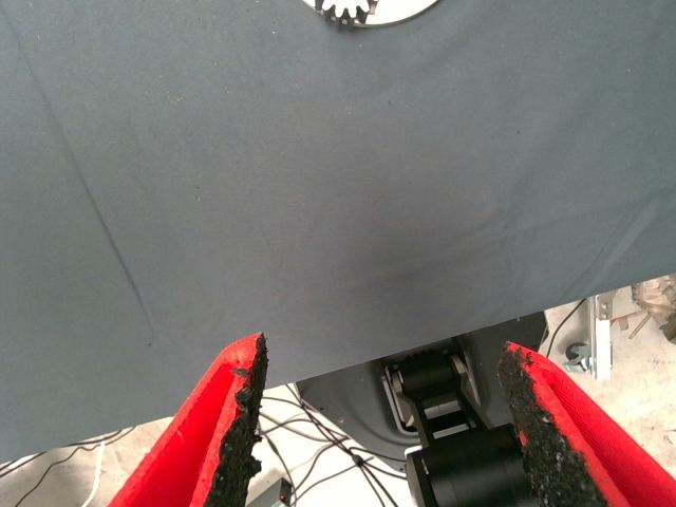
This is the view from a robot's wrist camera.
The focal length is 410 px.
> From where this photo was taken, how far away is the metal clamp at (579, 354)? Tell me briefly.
The metal clamp at (579, 354) sits about 1288 millimetres away.
